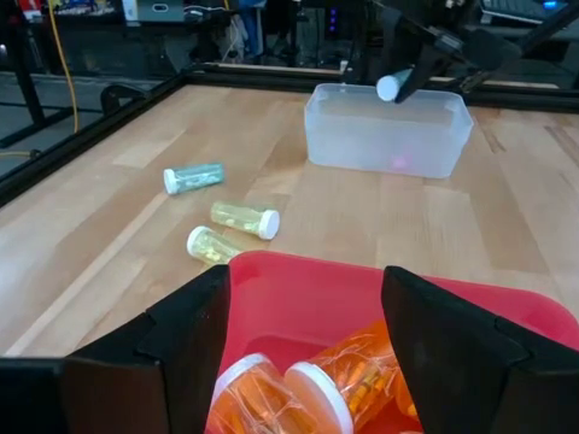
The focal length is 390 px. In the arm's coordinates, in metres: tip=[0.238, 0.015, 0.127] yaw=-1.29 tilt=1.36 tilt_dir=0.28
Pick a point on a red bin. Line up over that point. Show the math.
Red bin: pixel (516, 310)
Where the gripper would land: below the image
Error right in the image ≈ 0.126 m
Error up in the image ≈ 0.071 m
Image right, in the arm's axes = (cos(yaw), sin(yaw)) = (cos(-1.29), sin(-1.29)) = (0.277, -0.961)
Image up, in the arm's axes = (-sin(yaw), cos(yaw)) = (0.961, 0.277)
Move = error right * image right + error up * image up = 0.126 * (0.277, -0.961) + 0.071 * (0.961, 0.277) = (0.103, -0.101) m
New position = tip + move = (0.238, 0.015) + (0.103, -0.101) = (0.341, -0.086) m
Length of the move = sqrt(0.103^2 + (-0.101)^2) = 0.144 m
Already lined up (within 0.02 m)? 0.144 >= 0.02, so no
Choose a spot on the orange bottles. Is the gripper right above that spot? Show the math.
Orange bottles: pixel (334, 376)
Where the gripper would land: below the image
Error right in the image ≈ 0.023 m
Error up in the image ≈ 0.041 m
Image right, in the arm's axes = (cos(yaw), sin(yaw)) = (cos(-1.29), sin(-1.29)) = (0.277, -0.961)
Image up, in the arm's axes = (-sin(yaw), cos(yaw)) = (0.961, 0.277)
Move = error right * image right + error up * image up = 0.023 * (0.277, -0.961) + 0.041 * (0.961, 0.277) = (0.046, -0.011) m
New position = tip + move = (0.238, 0.015) + (0.046, -0.011) = (0.284, 0.004) m
Length of the move = sqrt(0.046^2 + (-0.011)^2) = 0.047 m
Lined up (within 0.02 m)? 0.047 >= 0.02, so no
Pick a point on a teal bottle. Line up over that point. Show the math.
Teal bottle: pixel (194, 179)
Where the gripper would land: below the image
Error right in the image ≈ -0.092 m
Error up in the image ≈ 0.301 m
Image right, in the arm's axes = (cos(yaw), sin(yaw)) = (cos(-1.29), sin(-1.29)) = (0.277, -0.961)
Image up, in the arm's axes = (-sin(yaw), cos(yaw)) = (0.961, 0.277)
Move = error right * image right + error up * image up = -0.092 * (0.277, -0.961) + 0.301 * (0.961, 0.277) = (0.264, 0.172) m
New position = tip + move = (0.238, 0.015) + (0.264, 0.172) = (0.502, 0.187) m
Length of the move = sqrt(0.264^2 + 0.172^2) = 0.315 m
Already lined up (within 0.02 m)? 0.315 >= 0.02, so no
